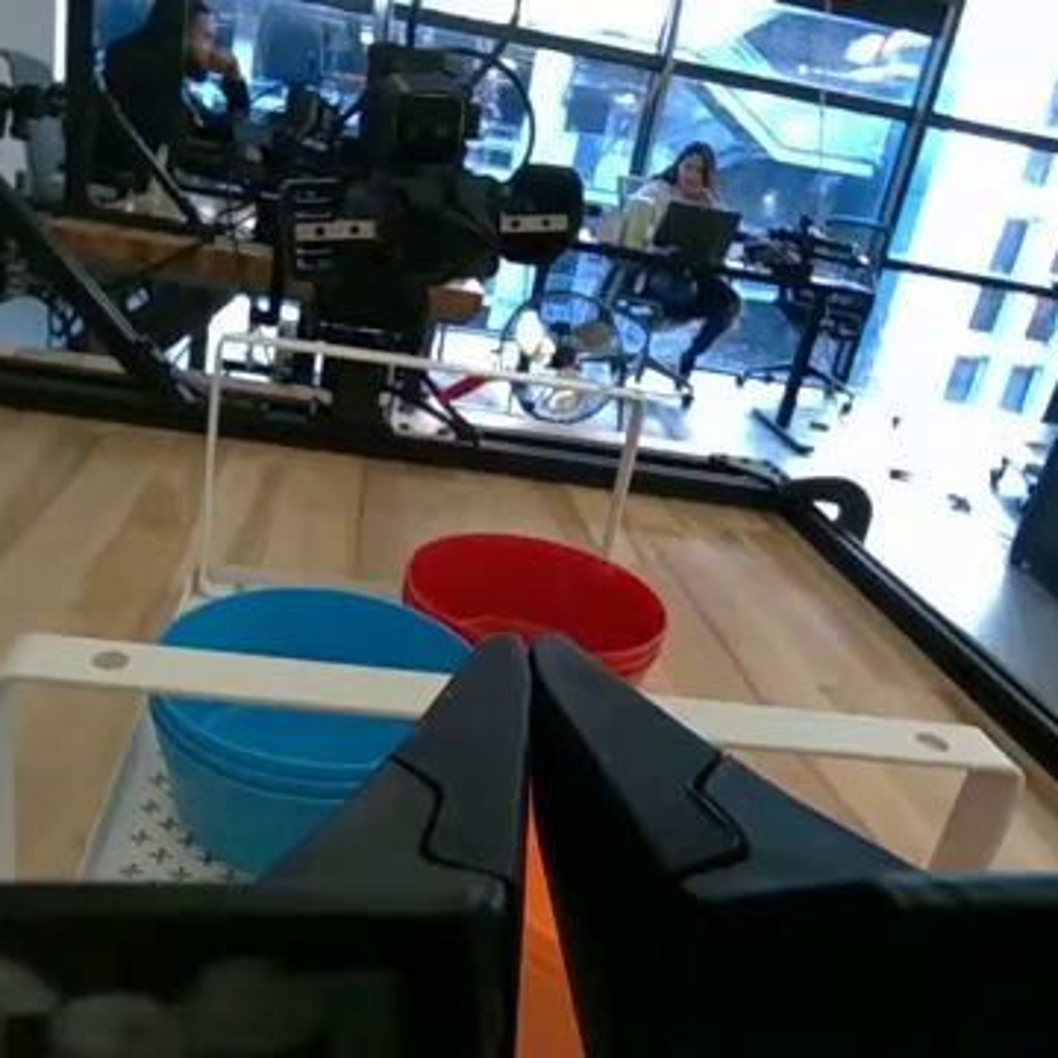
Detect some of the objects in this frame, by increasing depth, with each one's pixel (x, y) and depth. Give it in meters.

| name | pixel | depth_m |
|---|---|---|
| blue plastic bowl | [245, 827] | 0.297 |
| blue plastic bowl | [307, 624] | 0.392 |
| red plastic bowl | [477, 586] | 0.478 |
| laptop | [695, 233] | 4.330 |
| black office chair | [624, 283] | 4.465 |

